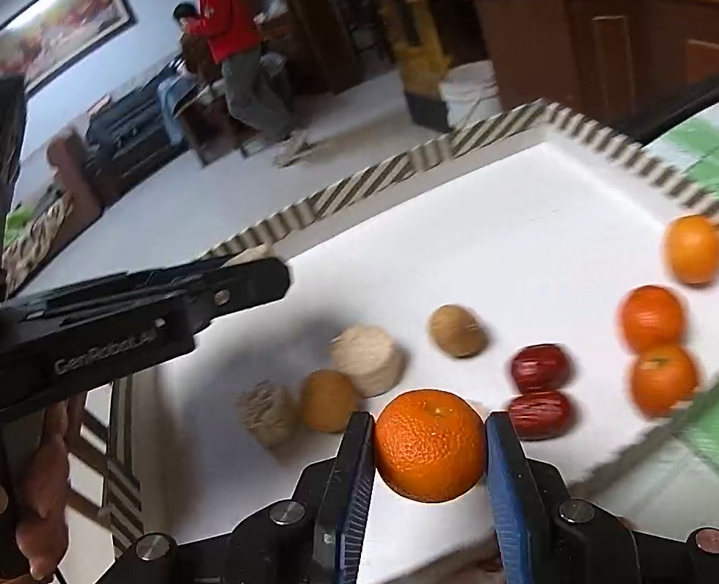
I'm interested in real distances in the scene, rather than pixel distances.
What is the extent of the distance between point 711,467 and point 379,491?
5.43 inches

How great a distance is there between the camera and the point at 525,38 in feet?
4.166

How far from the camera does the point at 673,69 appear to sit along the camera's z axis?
3.274 ft

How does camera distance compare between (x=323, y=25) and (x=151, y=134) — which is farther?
(x=151, y=134)

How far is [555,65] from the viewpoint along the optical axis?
1243 mm

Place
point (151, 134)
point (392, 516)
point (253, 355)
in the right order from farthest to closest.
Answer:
point (151, 134) > point (253, 355) > point (392, 516)

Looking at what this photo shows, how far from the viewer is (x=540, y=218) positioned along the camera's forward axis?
255 millimetres

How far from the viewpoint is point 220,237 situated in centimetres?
228.3

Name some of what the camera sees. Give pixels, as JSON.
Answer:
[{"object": "framed painting", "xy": [51, 22]}]

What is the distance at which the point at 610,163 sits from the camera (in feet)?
0.808

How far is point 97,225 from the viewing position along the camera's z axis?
3684 millimetres

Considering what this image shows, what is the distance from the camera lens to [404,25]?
1.918 m

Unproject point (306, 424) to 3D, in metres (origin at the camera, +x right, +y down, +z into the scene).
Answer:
(-0.027, 0.063, 0.211)

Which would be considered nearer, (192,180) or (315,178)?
(315,178)

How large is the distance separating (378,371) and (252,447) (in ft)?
0.250

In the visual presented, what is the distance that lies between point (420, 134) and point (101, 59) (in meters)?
3.781

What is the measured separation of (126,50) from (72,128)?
0.966 m

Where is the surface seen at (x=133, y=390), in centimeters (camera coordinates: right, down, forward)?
(-13.6, 5.6, 24.2)
